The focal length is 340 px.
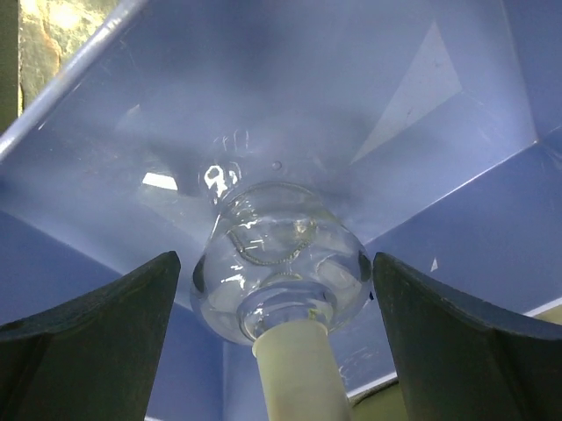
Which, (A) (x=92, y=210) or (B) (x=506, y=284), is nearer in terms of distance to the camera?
(B) (x=506, y=284)

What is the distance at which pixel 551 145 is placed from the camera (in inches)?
6.33

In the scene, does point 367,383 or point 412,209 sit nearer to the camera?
point 367,383

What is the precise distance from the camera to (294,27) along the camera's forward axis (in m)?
0.127

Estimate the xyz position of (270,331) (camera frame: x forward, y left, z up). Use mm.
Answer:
(123, 3, -43)

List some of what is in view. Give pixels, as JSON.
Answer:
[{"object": "clear little bottle", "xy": [279, 250]}]

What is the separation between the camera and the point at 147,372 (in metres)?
0.112

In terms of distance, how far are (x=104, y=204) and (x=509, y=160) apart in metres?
0.203

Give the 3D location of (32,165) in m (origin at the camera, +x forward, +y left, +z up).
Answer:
(0.146, 0.106, 0.020)

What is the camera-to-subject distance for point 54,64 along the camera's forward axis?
0.127m

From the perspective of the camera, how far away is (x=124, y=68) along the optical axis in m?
0.127

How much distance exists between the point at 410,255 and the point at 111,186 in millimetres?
152

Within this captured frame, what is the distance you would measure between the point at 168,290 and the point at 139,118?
7.1 cm

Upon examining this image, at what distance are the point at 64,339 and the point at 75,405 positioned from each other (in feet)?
0.055

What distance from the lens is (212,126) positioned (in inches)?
5.78

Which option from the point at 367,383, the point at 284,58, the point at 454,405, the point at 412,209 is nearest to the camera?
the point at 454,405

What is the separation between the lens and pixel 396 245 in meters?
0.187

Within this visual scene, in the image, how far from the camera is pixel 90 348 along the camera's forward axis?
0.257 feet
